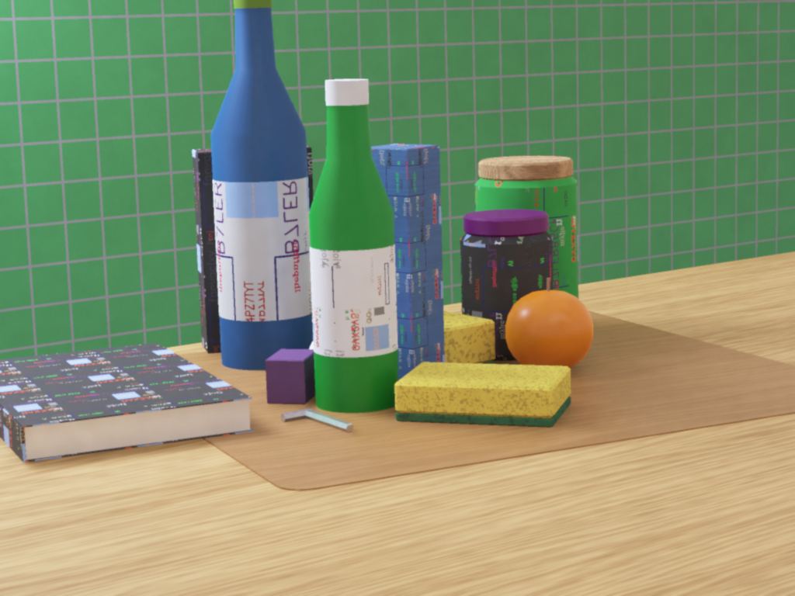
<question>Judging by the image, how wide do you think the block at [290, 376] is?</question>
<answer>0.04 metres</answer>
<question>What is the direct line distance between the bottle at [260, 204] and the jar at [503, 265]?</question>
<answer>0.20 metres</answer>
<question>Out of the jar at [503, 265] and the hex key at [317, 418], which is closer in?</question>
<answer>The hex key</answer>
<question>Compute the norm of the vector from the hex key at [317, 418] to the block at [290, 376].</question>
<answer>0.07 metres</answer>
